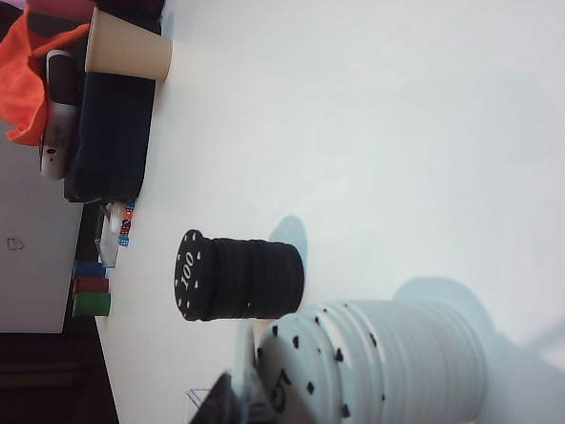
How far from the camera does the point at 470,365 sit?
119mm

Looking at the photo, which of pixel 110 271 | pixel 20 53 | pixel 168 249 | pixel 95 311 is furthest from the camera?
pixel 110 271

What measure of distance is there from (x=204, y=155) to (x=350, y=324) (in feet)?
0.95

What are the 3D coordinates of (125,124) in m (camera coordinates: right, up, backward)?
(-0.208, 0.116, -0.573)

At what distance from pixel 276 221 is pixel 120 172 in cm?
39.4

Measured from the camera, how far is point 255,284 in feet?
0.65

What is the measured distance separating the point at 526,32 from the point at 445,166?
4.4 cm

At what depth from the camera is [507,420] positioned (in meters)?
0.12

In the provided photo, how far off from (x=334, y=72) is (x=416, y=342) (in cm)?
14.0

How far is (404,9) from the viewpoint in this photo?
17.0 centimetres

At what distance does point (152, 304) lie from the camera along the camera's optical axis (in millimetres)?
466

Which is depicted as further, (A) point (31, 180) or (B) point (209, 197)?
(A) point (31, 180)

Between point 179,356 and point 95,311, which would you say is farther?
point 95,311

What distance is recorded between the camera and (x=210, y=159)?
1.181 ft

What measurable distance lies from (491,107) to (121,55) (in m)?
0.48

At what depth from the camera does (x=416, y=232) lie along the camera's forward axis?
15.1cm

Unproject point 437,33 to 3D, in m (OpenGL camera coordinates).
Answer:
(0.055, 0.063, -0.153)

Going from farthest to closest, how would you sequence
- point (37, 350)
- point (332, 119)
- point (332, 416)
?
point (37, 350) > point (332, 119) > point (332, 416)

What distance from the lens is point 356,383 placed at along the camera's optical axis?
0.10m

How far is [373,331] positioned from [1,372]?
10.720 ft

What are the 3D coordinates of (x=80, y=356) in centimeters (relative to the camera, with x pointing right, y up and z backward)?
(-131.2, -94.0, -284.1)

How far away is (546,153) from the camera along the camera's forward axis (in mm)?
115

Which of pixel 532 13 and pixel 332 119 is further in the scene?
pixel 332 119
